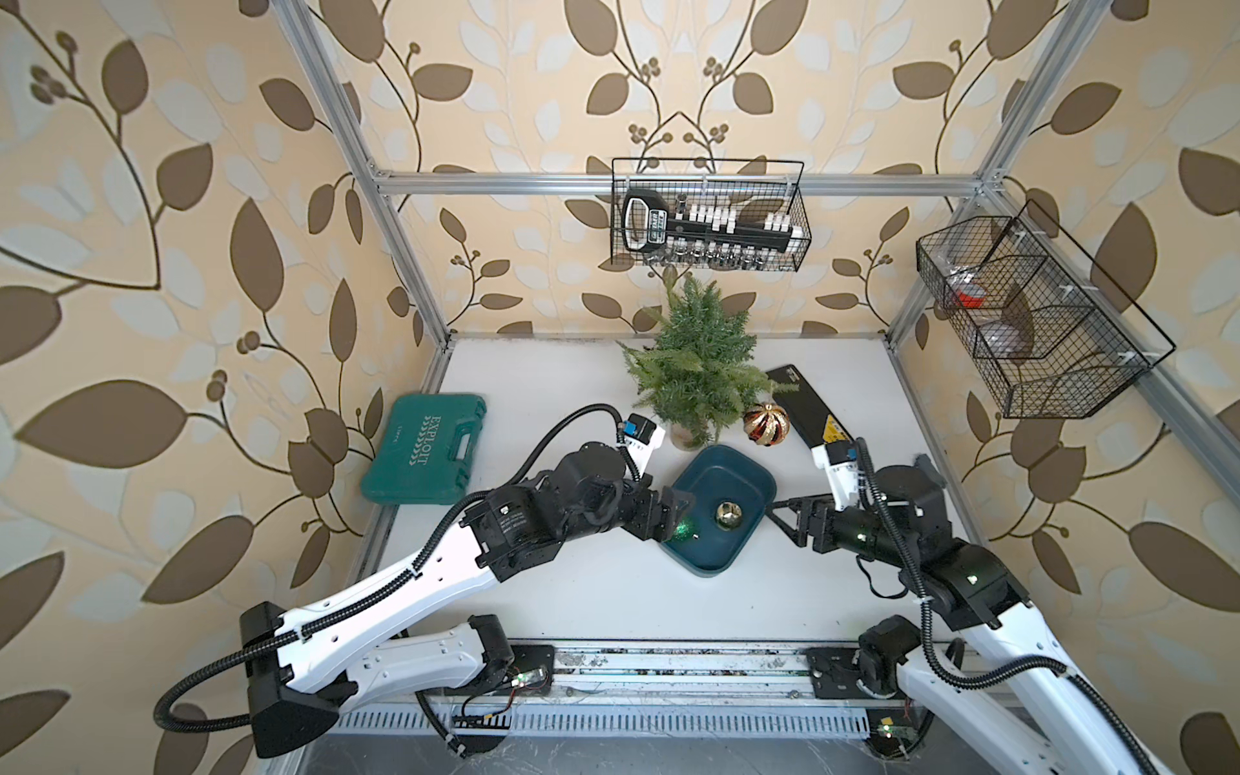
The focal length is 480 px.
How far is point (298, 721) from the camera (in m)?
0.408
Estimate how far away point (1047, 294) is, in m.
0.766
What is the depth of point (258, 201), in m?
0.686
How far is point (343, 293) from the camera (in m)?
0.879
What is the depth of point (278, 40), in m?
0.741
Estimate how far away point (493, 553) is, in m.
0.459
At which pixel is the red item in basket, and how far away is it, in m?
(965, 301), 0.833 m
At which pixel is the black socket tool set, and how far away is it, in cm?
(653, 222), 85.9 cm
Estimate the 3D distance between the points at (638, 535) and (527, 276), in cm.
74.8
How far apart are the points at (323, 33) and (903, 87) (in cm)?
96.7
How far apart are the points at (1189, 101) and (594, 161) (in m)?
0.849
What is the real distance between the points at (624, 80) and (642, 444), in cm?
63.5
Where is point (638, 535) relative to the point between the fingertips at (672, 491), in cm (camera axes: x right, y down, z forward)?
-4.9, 3.3, -9.1
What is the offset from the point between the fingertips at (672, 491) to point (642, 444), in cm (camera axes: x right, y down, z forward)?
-4.3, -7.9, -8.6
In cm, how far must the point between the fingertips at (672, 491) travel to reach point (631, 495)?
13.0
